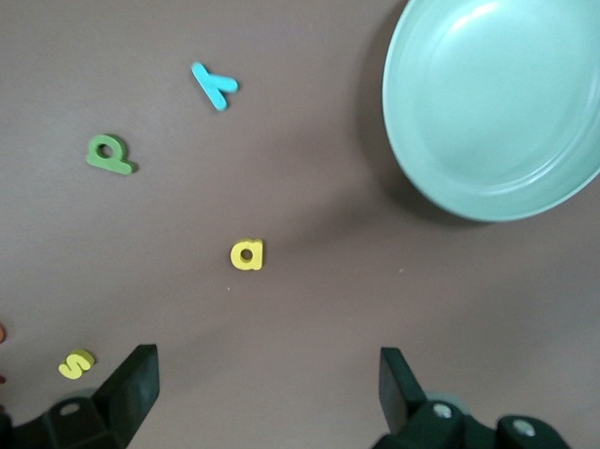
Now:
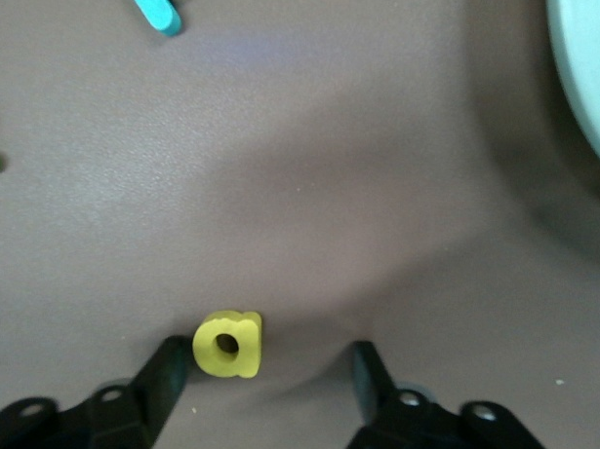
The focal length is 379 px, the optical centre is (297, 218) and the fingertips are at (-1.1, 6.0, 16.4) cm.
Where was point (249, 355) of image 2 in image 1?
[257, 259]
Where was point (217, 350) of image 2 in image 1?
[242, 257]
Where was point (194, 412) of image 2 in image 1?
[228, 289]
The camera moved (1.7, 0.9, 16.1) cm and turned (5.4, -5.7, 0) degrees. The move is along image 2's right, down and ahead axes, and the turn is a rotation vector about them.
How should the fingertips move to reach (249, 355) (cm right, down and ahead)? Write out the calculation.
Match in image 1: (257, 259)
Lens distortion: small
Corrected for the turn = (257, 259) rotated by (-5.4, 5.7, 0) degrees = (295, 295)
Parallax in y = 295 - 355 = -60 px
Pixels from centre = 295 - 218 = 77 px
Depth = (focal length * move down - pixels from centre * move ahead) / parallax = (379 * 0.9 - 77 * 16.1) / (-60) = (341.1 - 1239.7) / (-60) = -898.6 / (-60) = 15.0 cm
Right of the camera = (x - centre x) * depth / focal length = (249 - 297) * 15.0 / 379 = -1.9 cm
Down from the camera = (y - centre y) * depth / focal length = (355 - 218) * 15.0 / 379 = 5.4 cm
Offset = (right, down, depth) - fingertips = (-1.9, 5.4, 15.0) - (-1.1, 6.0, 16.4) = (-0.8, -0.6, -1.4) cm
Is that point where the fingertips would close? yes
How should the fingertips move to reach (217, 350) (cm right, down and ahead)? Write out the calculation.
Match in image 1: (242, 257)
Lens distortion: small
Corrected for the turn = (242, 257) rotated by (-5.4, 5.7, 0) degrees = (280, 293)
Parallax in x = 280 - 217 = 63 px
Pixels from centre = 280 - 297 = -17 px
Depth = (focal length * move right - pixels from centre * move ahead) / parallax = (379 * 1.7 - (-17) * 16.1) / 63 = (644.3 - (-273.7)) / 63 = 918 / 63 = 14.6 cm
Right of the camera = (x - centre x) * depth / focal length = (217 - 297) * 14.6 / 379 = -3.1 cm
Down from the camera = (y - centre y) * depth / focal length = (350 - 218) * 14.6 / 379 = 5.1 cm
Offset = (right, down, depth) - fingertips = (-3.1, 5.1, 14.6) - (-1.1, 6.0, 16.4) = (-2.0, -0.9, -1.8) cm
Is that point where the fingertips would close? maybe
